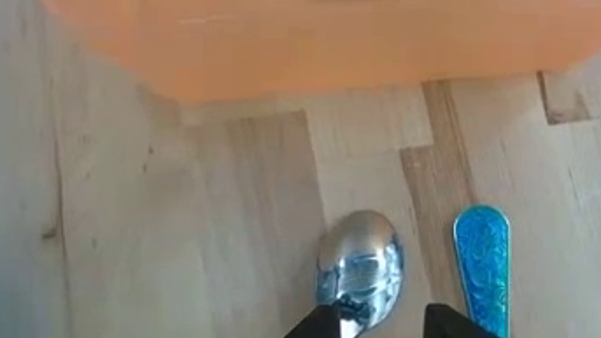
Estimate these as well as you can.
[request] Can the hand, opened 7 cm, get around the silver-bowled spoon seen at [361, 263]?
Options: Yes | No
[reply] Yes
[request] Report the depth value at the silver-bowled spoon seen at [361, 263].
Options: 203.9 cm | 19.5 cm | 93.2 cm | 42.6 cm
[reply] 19.5 cm
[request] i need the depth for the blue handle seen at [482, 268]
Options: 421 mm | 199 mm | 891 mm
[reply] 199 mm
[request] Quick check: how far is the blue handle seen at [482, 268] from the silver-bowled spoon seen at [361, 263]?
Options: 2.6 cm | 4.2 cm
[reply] 4.2 cm
